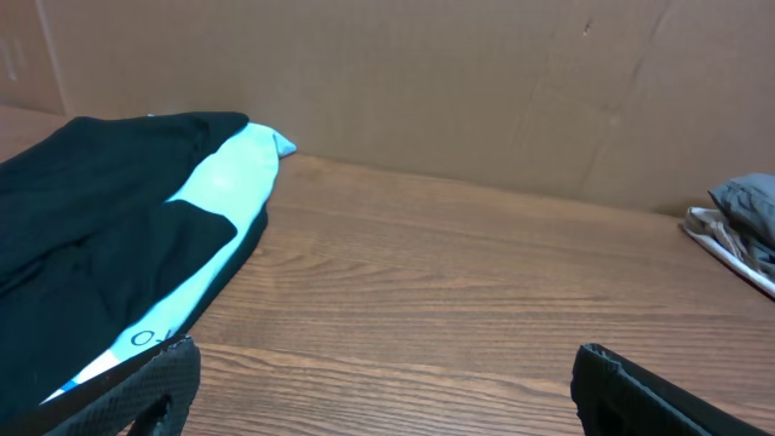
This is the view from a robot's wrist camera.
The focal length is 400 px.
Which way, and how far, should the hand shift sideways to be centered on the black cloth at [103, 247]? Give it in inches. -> 8.4 inches to the left.
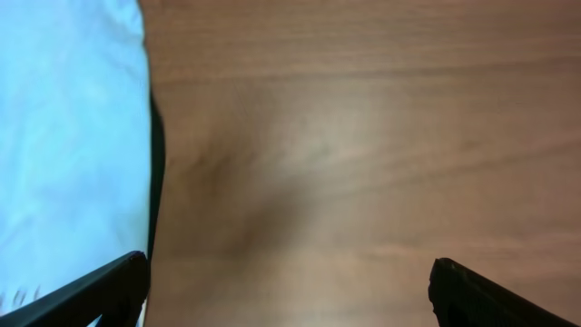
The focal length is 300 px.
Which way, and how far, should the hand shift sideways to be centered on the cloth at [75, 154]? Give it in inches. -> 9.2 inches to the left.
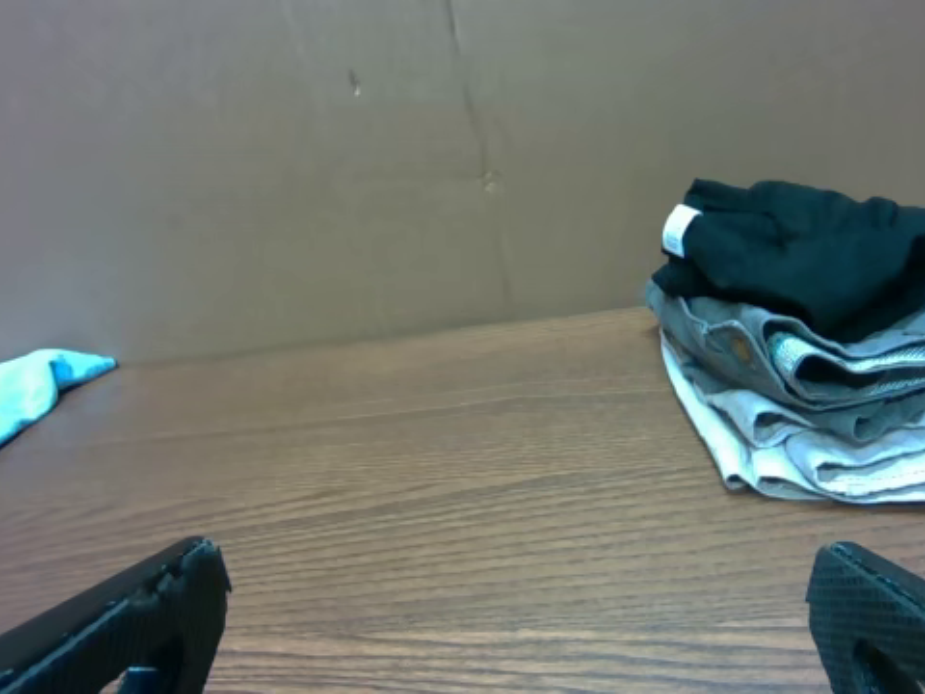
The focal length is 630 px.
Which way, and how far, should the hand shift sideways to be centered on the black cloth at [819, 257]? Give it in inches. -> 7.1 inches to the right.
